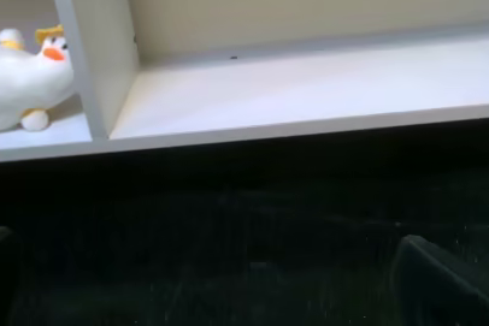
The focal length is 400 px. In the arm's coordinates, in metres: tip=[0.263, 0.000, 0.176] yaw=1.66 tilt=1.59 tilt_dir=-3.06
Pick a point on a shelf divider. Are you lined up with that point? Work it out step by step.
Shelf divider: pixel (82, 17)
Spot straight below the gripper: below the image
Offset right in the image ~ -0.092 m
Offset up in the image ~ 0.209 m
Image right, in the arm's axes = (cos(yaw), sin(yaw)) = (cos(1.66), sin(1.66)) = (-0.089, 0.996)
Image up, in the arm's axes = (-sin(yaw), cos(yaw)) = (-0.996, -0.089)
Move = offset right * image right + offset up * image up = -0.092 * (-0.089, 0.996) + 0.209 * (-0.996, -0.089) = (-0.200, -0.110) m
New position = tip + move = (0.263, 0.000) + (-0.200, -0.110) = (0.063, -0.110) m
Distance to move = sqrt((-0.200)**2 + (-0.110)**2) = 0.228 m
Lined up (within 0.02 m)? 0.228 >= 0.02, so no
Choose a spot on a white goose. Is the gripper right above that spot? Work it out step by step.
White goose: pixel (5, 87)
Spot straight below the gripper: below the image
Offset right in the image ~ -0.176 m
Offset up in the image ~ 0.224 m
Image right, in the arm's axes = (cos(yaw), sin(yaw)) = (cos(1.66), sin(1.66)) = (-0.089, 0.996)
Image up, in the arm's axes = (-sin(yaw), cos(yaw)) = (-0.996, -0.089)
Move = offset right * image right + offset up * image up = -0.176 * (-0.089, 0.996) + 0.224 * (-0.996, -0.089) = (-0.207, -0.195) m
New position = tip + move = (0.263, 0.000) + (-0.207, -0.195) = (0.056, -0.195) m
Distance to move = sqrt((-0.207)**2 + (-0.195)**2) = 0.284 m
Lined up (within 0.02 m)? 0.284 >= 0.02, so no
